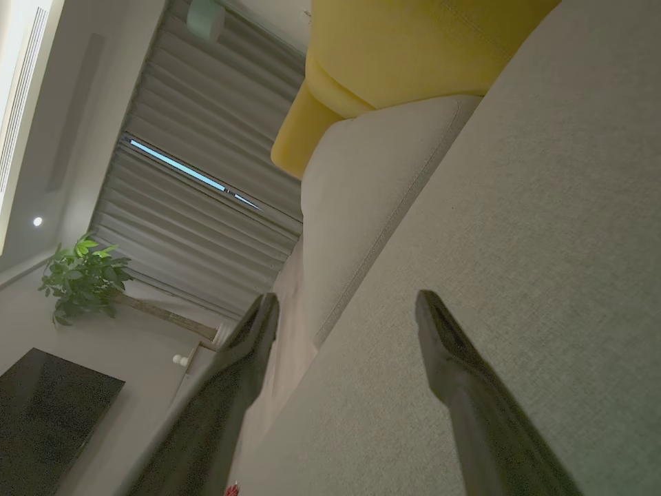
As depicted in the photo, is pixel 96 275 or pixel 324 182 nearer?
pixel 324 182

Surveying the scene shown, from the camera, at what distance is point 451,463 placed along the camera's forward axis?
176 millimetres

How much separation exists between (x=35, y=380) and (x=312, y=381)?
286.6 cm

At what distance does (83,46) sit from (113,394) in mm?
2762

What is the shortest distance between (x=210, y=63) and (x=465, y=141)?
11.575 ft

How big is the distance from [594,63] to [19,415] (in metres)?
3.053

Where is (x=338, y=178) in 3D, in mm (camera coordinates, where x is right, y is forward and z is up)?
(25, 1038, 208)

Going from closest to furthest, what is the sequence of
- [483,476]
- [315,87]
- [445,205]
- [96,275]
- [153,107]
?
[483,476] → [445,205] → [315,87] → [96,275] → [153,107]

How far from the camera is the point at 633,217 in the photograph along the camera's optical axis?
157mm

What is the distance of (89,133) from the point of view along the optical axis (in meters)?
3.345

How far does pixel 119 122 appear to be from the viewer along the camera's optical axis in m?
3.342

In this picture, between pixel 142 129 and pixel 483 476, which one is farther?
pixel 142 129

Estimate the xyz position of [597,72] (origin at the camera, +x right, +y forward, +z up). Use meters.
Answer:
(0.185, 0.232, 0.122)

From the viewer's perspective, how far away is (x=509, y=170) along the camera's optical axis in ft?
0.865

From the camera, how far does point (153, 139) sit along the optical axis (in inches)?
136.13

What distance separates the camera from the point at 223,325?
11.408ft

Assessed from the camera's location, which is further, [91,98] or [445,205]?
[91,98]

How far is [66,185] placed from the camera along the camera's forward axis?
134.67 inches

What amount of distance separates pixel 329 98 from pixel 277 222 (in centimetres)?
202.9

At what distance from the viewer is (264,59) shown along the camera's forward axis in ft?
10.796

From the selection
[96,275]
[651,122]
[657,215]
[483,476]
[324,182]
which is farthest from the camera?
[96,275]

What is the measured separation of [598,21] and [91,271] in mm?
3591

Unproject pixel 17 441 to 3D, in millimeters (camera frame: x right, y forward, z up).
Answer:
(-1875, 1920, -1150)
